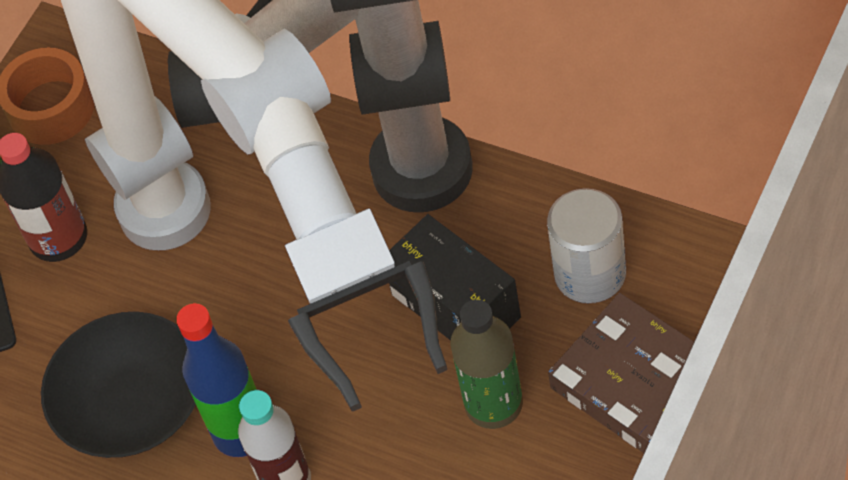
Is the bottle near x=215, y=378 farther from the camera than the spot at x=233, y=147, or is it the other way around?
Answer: the spot at x=233, y=147
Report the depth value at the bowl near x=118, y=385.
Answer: approx. 2.20 m
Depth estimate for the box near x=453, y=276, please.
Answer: approx. 2.13 m
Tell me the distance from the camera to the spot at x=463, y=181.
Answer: approx. 2.26 m
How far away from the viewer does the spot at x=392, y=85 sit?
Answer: approx. 2.10 m
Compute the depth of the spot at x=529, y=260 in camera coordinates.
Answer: approx. 2.22 m
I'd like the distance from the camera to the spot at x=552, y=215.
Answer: approx. 2.12 m
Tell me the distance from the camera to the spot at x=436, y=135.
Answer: approx. 2.21 m
